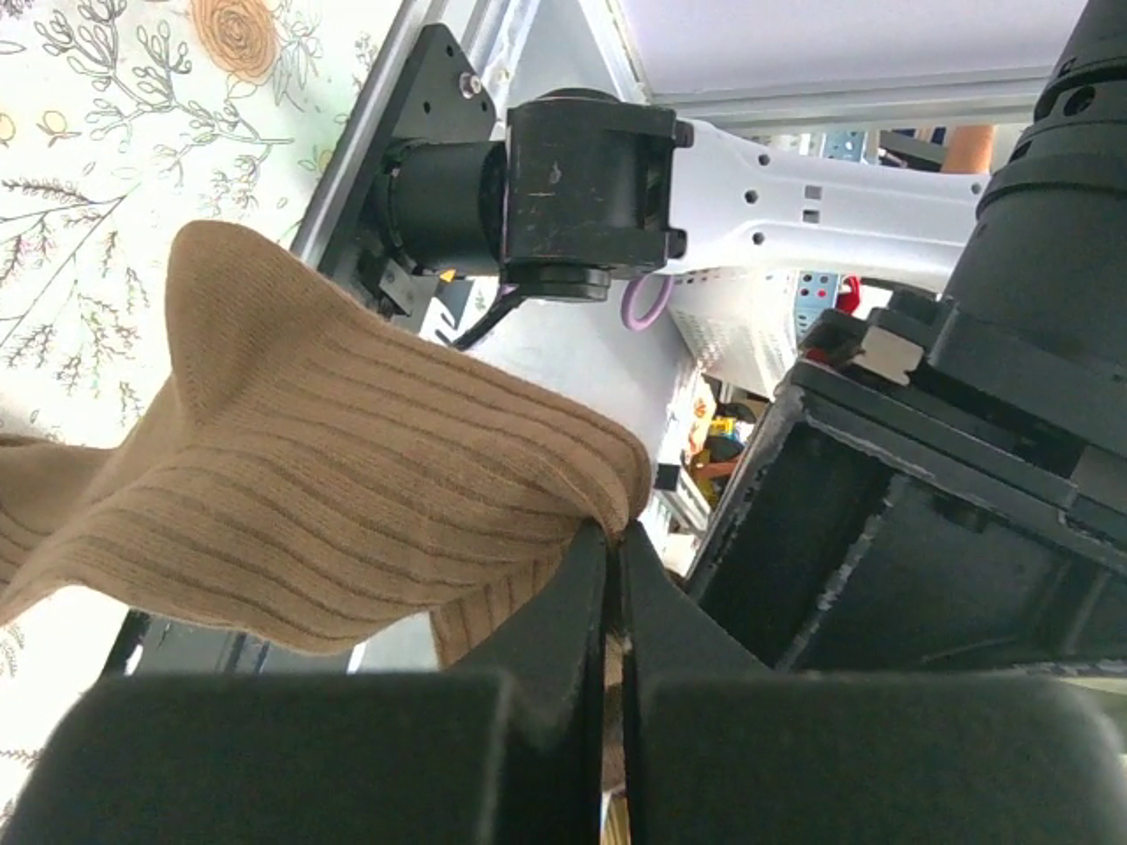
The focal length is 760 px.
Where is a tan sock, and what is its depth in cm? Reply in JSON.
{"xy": [282, 495], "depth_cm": 15.0}
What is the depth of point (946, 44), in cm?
60.2
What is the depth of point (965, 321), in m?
0.122
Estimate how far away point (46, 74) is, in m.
0.240
